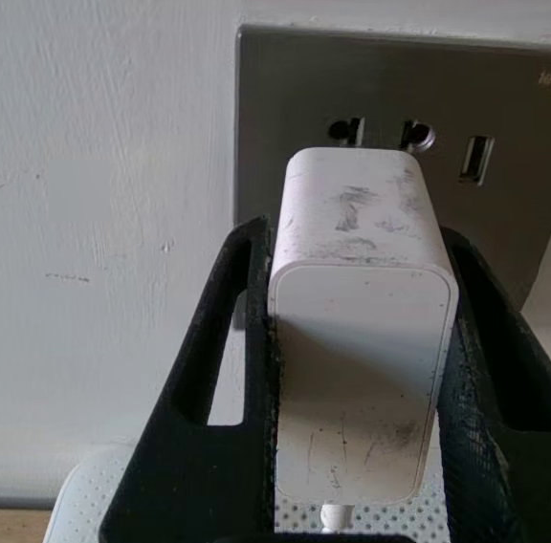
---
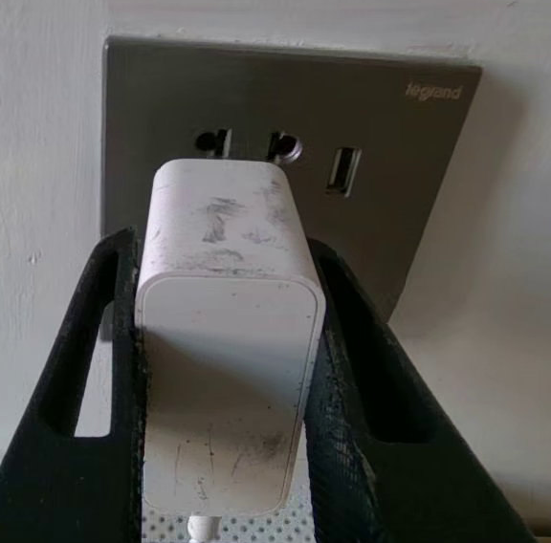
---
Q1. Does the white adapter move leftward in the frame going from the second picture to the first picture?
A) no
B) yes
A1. A) no

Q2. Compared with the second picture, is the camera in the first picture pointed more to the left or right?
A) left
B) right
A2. A) left

